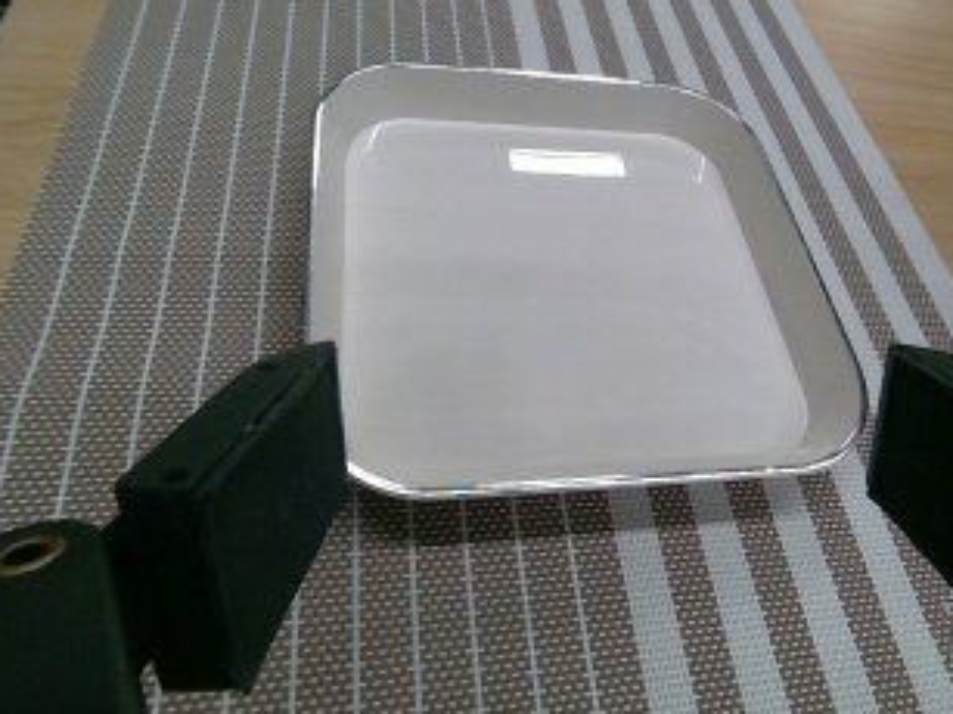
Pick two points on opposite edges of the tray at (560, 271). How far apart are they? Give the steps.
Physical size: about 15.4 cm
Edge pixels: (307, 286), (812, 262)
Size in pixels = sqrt((812 - 307)^2 + (286 - 262)^2) = 506 px
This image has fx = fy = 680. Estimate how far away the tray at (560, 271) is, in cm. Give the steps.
Distance from the camera = focal length * physical size / size in pixels = 680 * 15.4 / 506 = 20.7 cm
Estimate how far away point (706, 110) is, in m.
0.248
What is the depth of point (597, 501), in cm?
17.4
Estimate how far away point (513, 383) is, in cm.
18.8
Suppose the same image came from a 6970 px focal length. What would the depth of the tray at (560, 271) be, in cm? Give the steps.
Distance from the camera = focal length * physical size / size in pixels = 6970 * 15.4 / 506 = 212.1 cm
